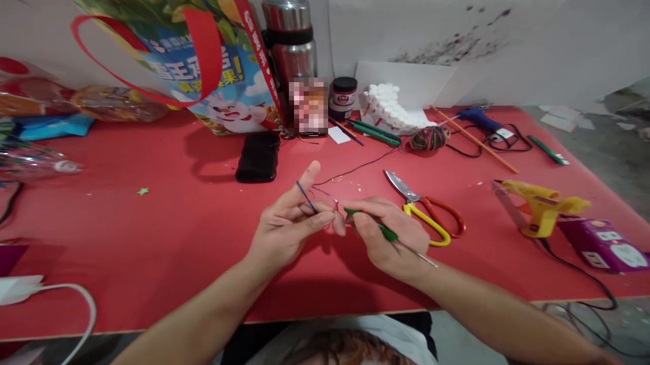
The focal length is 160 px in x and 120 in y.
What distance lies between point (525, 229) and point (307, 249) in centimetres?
39.9

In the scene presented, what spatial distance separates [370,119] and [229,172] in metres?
0.39

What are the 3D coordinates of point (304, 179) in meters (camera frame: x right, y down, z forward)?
(-0.025, -0.007, 0.165)

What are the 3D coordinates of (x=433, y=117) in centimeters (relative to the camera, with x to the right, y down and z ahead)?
(29.1, -24.2, 43.9)

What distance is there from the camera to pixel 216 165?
358 mm

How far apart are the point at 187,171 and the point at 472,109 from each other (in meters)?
0.74

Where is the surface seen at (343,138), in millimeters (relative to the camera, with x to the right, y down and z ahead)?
(39, -151, 398)

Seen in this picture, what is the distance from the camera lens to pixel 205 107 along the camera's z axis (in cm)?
28.8

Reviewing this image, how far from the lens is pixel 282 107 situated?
0.36 meters

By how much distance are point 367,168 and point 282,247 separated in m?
0.27

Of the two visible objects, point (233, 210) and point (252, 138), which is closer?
point (233, 210)

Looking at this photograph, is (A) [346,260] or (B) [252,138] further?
(B) [252,138]

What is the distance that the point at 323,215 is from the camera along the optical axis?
174 mm

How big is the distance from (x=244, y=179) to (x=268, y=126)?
0.564 ft

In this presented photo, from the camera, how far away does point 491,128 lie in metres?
0.40

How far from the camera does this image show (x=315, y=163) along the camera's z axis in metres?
0.17

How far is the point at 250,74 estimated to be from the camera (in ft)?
0.82

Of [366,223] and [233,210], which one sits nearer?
[366,223]

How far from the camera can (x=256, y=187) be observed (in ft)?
1.08

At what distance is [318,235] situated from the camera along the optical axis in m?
0.28

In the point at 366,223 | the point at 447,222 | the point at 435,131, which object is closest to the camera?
the point at 366,223

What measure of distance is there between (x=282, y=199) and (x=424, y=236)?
14.6 cm

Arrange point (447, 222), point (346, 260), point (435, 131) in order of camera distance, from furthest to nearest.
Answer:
1. point (435, 131)
2. point (447, 222)
3. point (346, 260)
